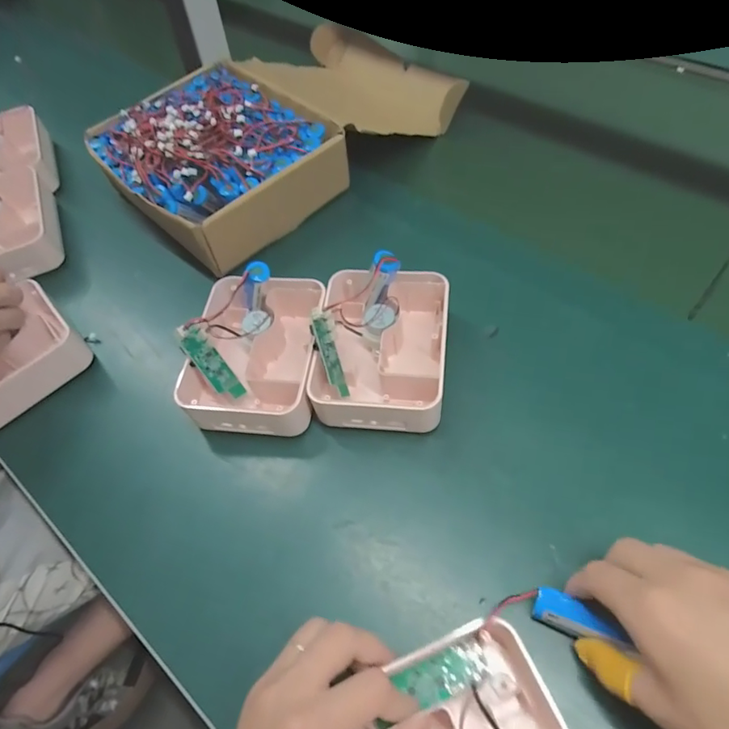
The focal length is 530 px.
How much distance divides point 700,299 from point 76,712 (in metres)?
0.881

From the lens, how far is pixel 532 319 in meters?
0.520

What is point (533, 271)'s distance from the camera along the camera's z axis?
52.0cm

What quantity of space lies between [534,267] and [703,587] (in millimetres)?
335

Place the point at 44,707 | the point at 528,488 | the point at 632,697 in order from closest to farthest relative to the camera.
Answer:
the point at 632,697
the point at 528,488
the point at 44,707

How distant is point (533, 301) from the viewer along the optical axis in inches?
20.45

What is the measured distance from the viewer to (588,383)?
1.634 feet

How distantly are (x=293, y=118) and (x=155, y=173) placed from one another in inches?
5.73

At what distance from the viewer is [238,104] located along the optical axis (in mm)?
532

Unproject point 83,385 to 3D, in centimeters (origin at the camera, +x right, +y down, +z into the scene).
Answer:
(-24.5, 1.9, 46.4)

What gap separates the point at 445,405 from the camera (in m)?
0.524

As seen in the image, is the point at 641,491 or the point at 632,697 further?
the point at 641,491

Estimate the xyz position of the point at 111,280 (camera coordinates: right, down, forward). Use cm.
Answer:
(-25.7, -8.6, 54.0)

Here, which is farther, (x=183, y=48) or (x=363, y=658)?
(x=183, y=48)

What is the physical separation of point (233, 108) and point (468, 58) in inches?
21.94

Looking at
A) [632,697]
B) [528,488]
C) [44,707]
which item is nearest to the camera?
[632,697]

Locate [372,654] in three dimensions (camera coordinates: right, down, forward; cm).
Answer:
(0.4, 16.1, 29.5)

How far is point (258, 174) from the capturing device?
0.483 metres

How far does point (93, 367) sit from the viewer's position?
471 mm

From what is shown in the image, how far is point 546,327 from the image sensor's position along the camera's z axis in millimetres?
516

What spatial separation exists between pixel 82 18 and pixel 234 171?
2.560ft

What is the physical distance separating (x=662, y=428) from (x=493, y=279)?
0.664 ft
